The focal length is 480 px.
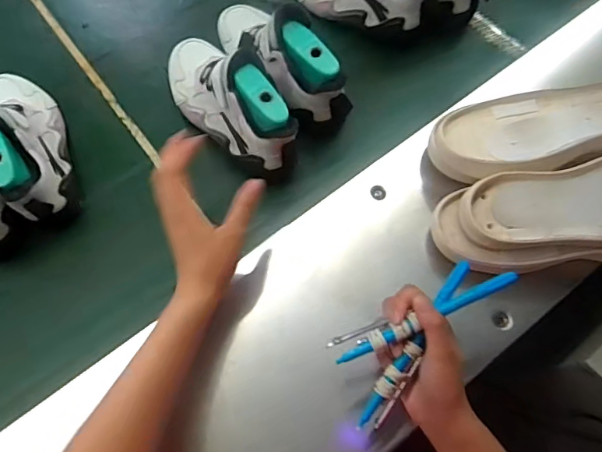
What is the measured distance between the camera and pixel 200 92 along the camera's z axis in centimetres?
57.4

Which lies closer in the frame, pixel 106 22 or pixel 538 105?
pixel 538 105

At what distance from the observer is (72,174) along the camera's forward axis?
1.922 feet

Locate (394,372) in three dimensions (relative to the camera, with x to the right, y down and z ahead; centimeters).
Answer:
(7.9, 12.4, 41.3)

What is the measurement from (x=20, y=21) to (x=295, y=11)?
447mm

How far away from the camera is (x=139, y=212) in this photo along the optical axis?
0.57m

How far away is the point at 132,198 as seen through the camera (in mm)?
571

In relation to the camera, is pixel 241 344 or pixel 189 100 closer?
pixel 241 344

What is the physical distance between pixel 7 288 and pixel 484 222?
52.0 centimetres

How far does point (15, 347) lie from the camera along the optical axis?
51.4 centimetres

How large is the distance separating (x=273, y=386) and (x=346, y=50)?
471 mm

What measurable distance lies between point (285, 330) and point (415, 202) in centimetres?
20.9

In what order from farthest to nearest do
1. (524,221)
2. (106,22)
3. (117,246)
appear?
(106,22)
(117,246)
(524,221)

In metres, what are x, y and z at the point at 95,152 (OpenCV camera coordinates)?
(-0.259, -0.092, 0.600)

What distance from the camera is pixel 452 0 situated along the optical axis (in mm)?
617

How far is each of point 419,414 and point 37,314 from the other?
414 mm

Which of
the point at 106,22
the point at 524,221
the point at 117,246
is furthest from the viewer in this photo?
the point at 106,22

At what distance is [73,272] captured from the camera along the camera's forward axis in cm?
54.9

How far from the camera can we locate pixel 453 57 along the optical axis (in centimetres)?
67.6

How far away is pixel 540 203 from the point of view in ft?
1.55

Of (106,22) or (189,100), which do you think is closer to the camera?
(189,100)

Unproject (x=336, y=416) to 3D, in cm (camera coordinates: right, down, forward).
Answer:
(3.3, 17.7, 44.9)

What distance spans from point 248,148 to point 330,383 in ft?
0.86
